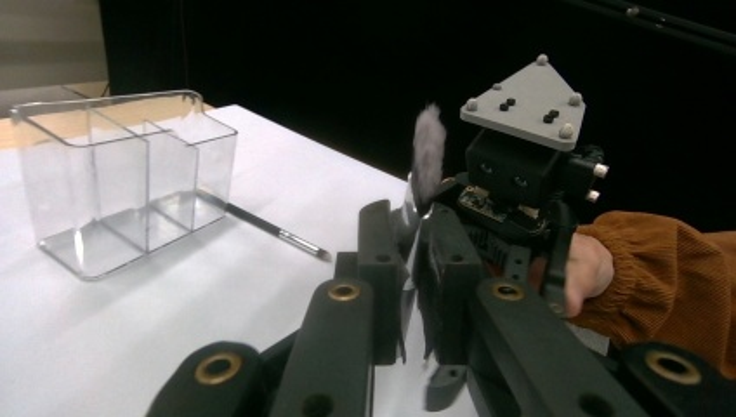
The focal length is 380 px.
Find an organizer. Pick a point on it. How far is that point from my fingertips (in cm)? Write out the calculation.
Where the fingertips would meet: at (400, 234), depth ~ 11.4 cm
Organizer: at (125, 155), depth ~ 22.7 cm
Ahead = object depth - fingertip depth = 22.7 - 11.4 = 11.3 cm
Right of the fingertips ~ -15.7 cm
Down from the fingertips ~ -4.0 cm
Straight-line distance = sqrt(ahead**2 + right**2 + down**2) = sqrt(11.3**2 + (-15.7)**2 + (-4.0)**2) = 19.8 cm
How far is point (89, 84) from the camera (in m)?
1.40
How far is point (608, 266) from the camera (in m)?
0.25
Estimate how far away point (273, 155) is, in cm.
48.3
